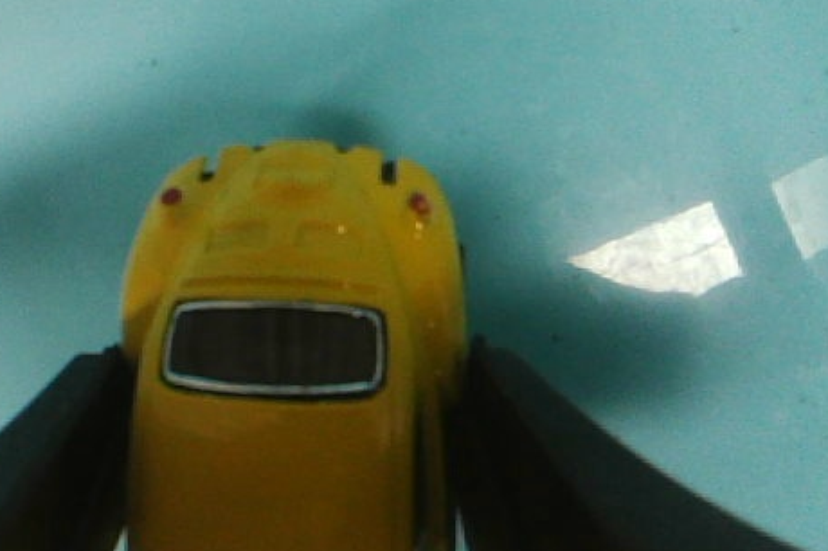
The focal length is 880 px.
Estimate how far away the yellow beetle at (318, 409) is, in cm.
11.4
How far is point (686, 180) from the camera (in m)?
0.146
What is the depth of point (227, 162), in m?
0.125
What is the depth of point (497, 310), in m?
0.153
